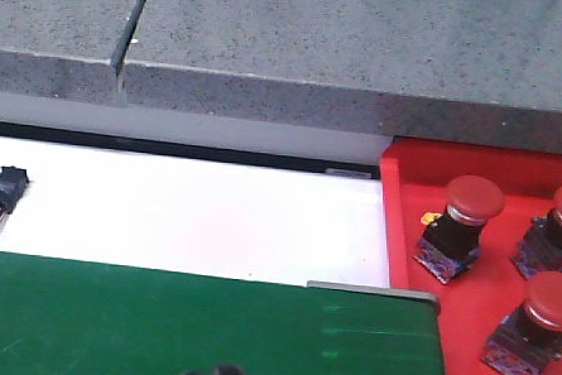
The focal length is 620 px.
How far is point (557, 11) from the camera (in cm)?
53.5
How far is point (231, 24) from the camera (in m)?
0.500
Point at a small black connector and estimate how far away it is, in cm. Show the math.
Location: (13, 181)
Endpoints: (1, 209), (17, 168)
Span in pixels = sqrt((17 - 1)^2 + (209 - 168)^2) = 44 px
Real span: about 3.7 cm
Depth = focal length * real span / span in pixels = 620 * 3.7 / 44 = 52.1 cm
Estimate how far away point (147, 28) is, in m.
0.491
